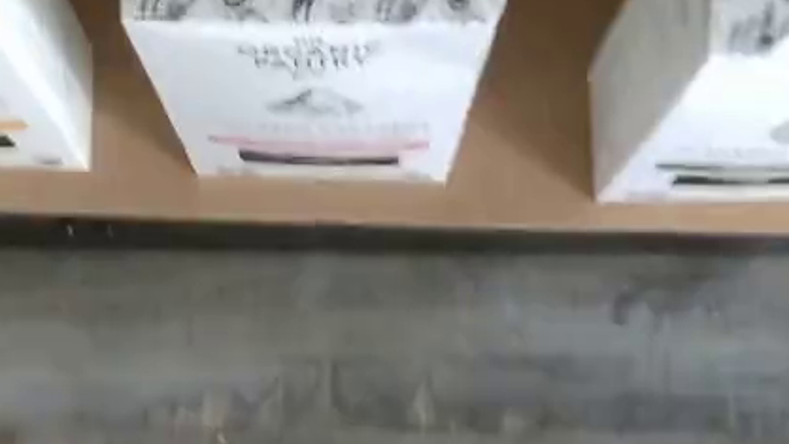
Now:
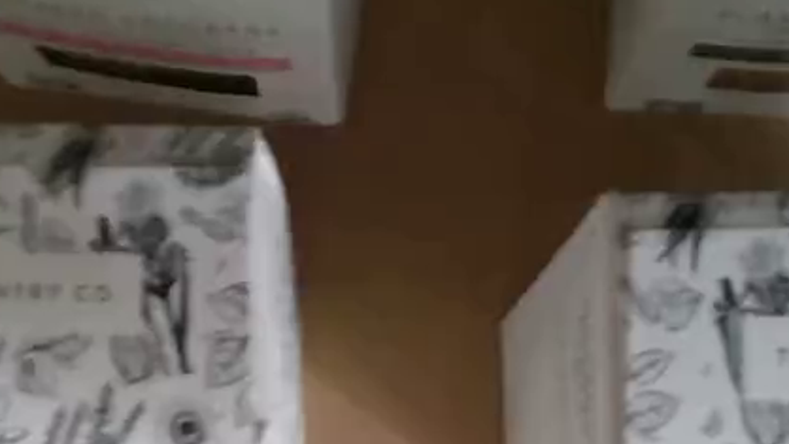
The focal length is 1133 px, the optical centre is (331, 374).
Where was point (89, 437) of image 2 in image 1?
[401, 5]
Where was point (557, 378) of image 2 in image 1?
[654, 26]
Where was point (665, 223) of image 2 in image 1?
out of view
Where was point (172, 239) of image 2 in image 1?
out of view
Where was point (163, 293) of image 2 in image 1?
out of view
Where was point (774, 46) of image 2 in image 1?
out of view
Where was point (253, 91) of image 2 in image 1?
out of view
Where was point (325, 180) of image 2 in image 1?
out of view
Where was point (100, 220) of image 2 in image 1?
out of view
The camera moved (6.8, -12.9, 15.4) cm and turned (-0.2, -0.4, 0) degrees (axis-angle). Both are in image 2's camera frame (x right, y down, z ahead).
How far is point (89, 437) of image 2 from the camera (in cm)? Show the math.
Match in image 1: (401, 5)
Lens distortion: small
Corrected for the turn = (401, 5) rotated by (0.2, 0.4, 0) degrees = (409, 0)
Disparity in y = 0 - 437 = -437 px
Pixels from centre = 0 - 374 = -374 px
Depth = (focal length × move down - pixels from centre × move ahead) / disparity = (1133 × (-12.9) - (-374) × 15.4) / (-437) = (-14615.7 - (-5759.6)) / (-437) = -8856.1 / (-437) = 20.3 cm
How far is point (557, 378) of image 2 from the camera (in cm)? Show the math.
Match in image 1: (654, 26)
Lens distortion: small
Corrected for the turn = (654, 26) rotated by (0.2, 0.4, 0) degrees = (663, 21)
Disparity in y = 21 - 378 = -357 px
Pixels from centre = 21 - 374 = -353 px
Depth = (focal length × move down - pixels from centre × move ahead) / disparity = (1133 × (-12.9) - (-353) × 15.4) / (-357) = (-14615.7 - (-5436.2)) / (-357) = -9179.5 / (-357) = 25.7 cm
